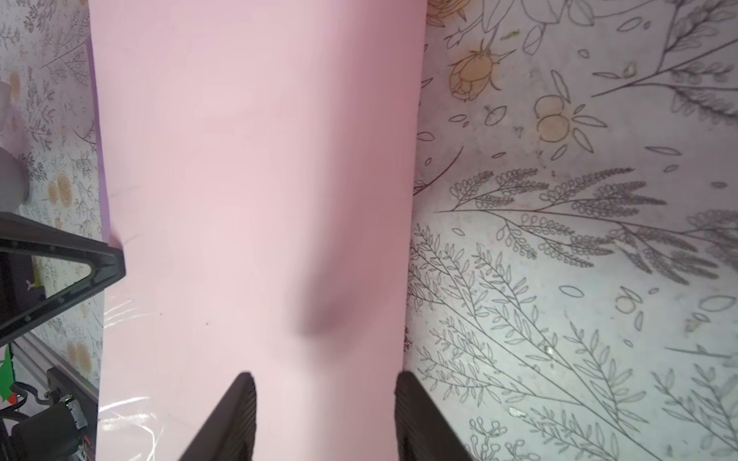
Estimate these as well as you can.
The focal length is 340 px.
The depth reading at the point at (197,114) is 12.5 cm.
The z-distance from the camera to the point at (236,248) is 13.0 cm.
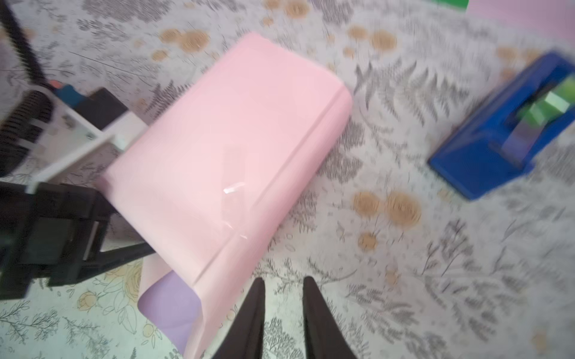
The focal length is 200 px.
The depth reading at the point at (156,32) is 32.3 cm.
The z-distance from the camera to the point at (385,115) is 26.7 cm.
